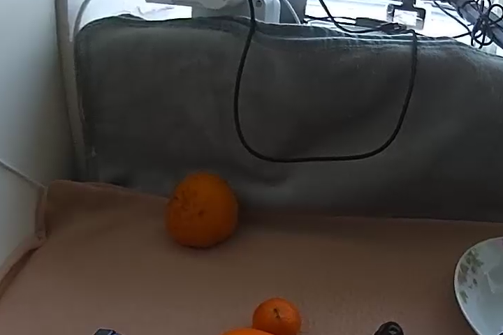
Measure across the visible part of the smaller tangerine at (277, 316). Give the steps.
True size: about 3.6 cm
Endpoints: (256, 308), (300, 326)
Size in pixels = sqrt((300 - 256)^2 + (326 - 308)^2) = 48 px
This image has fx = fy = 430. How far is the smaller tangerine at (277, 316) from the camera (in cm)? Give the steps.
Distance from the camera = focal length * true size / size in pixels = 430 * 3.6 / 48 = 32.2 cm
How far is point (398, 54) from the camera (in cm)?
37.2
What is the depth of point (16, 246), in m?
0.351
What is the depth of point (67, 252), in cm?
37.3
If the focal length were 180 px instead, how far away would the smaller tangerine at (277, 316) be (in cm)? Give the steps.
Distance from the camera = focal length * true size / size in pixels = 180 * 3.6 / 48 = 13.5 cm
